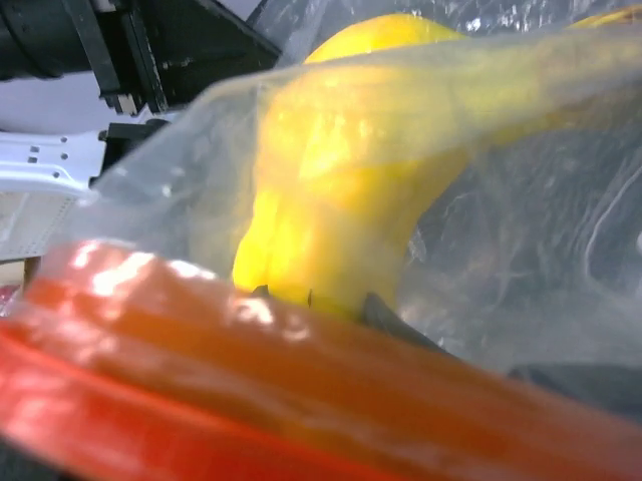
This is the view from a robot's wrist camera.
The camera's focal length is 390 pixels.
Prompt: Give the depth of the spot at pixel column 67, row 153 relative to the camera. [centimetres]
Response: Around 36.5 cm.

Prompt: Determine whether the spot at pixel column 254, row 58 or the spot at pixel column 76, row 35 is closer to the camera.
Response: I'd say the spot at pixel column 76, row 35.

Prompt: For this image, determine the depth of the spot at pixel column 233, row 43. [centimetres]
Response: I'd estimate 21.5 cm.

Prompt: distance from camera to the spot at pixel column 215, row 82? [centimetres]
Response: It's about 22.5 cm away.

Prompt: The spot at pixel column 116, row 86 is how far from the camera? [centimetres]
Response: Somewhere near 19.3 cm.

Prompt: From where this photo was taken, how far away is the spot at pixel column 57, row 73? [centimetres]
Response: I'd say 21.2 cm.

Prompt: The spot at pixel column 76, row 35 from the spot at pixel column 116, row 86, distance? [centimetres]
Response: approx 2.9 cm

